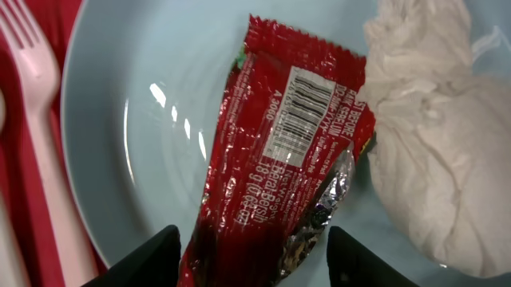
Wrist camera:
If this photo were flipped vertically, which side would the plate at column 153, row 48 be on, left or right?
left
To close the sideways distance to the white fork at column 30, row 50, should the arm shift right or left as seen by the wrist camera?
left
